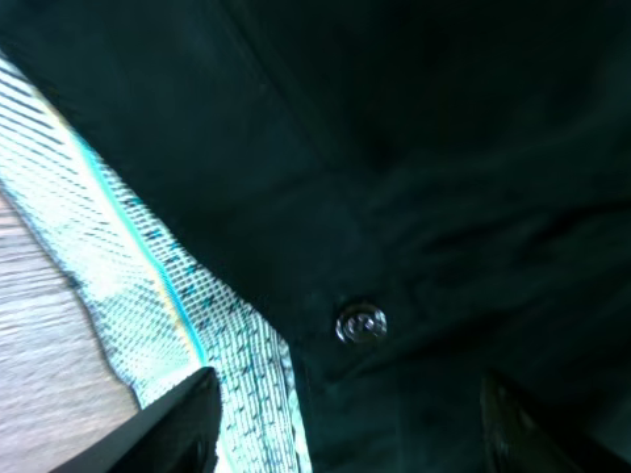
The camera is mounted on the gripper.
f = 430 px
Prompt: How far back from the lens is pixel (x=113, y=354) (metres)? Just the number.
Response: 0.127

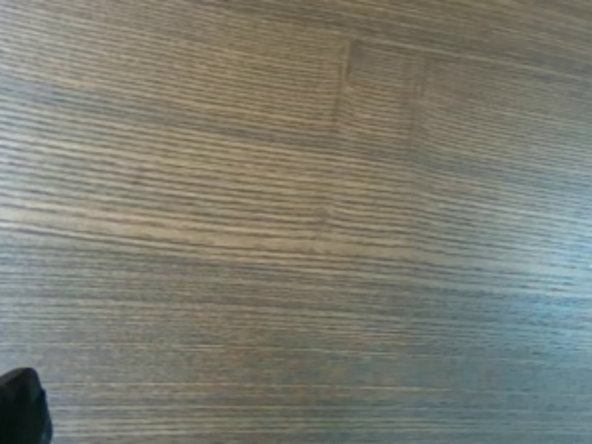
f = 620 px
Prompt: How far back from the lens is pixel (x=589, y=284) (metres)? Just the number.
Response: 0.296

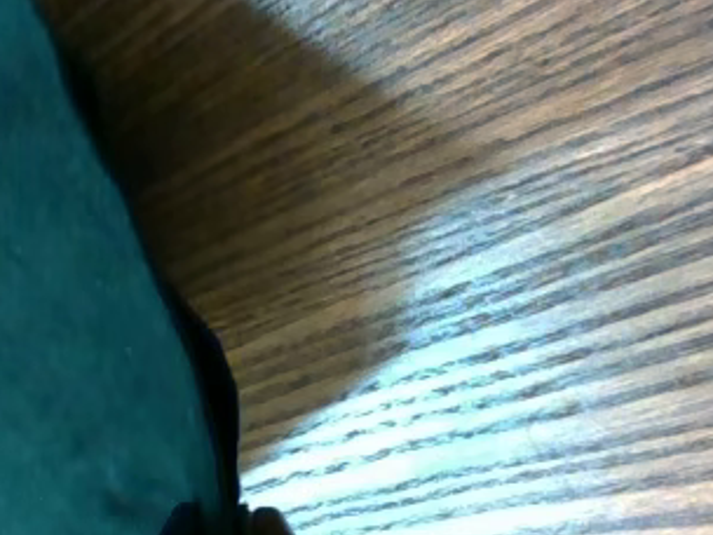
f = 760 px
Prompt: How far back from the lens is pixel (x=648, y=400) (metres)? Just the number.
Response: 0.112

